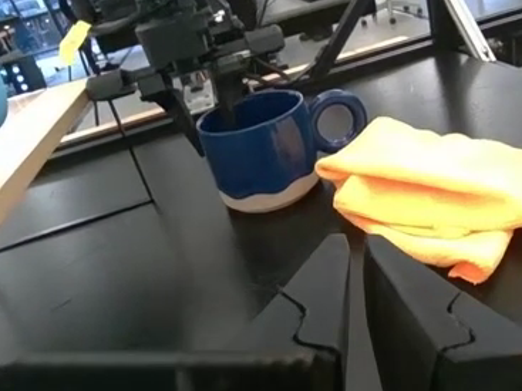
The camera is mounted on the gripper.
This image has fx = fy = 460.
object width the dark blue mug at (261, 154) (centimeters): 15.7
